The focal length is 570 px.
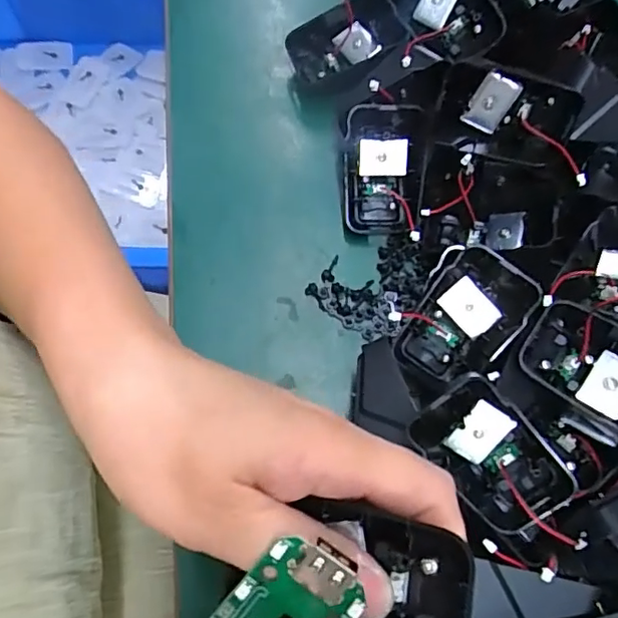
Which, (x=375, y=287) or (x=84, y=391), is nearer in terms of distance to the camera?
(x=84, y=391)

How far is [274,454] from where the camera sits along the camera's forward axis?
150 millimetres

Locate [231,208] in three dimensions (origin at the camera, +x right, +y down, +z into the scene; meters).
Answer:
(-0.048, -0.062, 0.348)

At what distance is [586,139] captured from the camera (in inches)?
12.44

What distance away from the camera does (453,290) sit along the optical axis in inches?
11.07

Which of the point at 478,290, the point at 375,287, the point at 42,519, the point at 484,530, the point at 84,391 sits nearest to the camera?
the point at 84,391

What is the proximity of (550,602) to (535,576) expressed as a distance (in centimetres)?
1.5

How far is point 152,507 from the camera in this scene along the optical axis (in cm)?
15.1

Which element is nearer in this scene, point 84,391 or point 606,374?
point 84,391

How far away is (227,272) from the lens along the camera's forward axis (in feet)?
1.101

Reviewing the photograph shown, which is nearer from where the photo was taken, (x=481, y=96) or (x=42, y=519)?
(x=42, y=519)

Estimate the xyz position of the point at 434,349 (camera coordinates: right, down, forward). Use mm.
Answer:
(65, 21, 294)

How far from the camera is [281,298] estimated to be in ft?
1.082

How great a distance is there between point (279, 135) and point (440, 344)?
16.7 centimetres

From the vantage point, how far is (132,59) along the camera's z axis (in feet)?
2.507

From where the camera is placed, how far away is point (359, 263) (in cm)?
33.5

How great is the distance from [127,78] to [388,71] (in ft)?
1.733

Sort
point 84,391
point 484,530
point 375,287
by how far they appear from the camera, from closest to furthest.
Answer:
point 84,391 → point 484,530 → point 375,287

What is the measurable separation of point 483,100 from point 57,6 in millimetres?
646

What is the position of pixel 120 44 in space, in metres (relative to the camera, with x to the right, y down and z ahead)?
(-0.253, -0.355, 0.765)

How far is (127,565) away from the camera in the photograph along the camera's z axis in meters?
0.289

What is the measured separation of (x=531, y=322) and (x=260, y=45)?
0.257 metres

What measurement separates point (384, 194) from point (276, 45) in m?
0.134
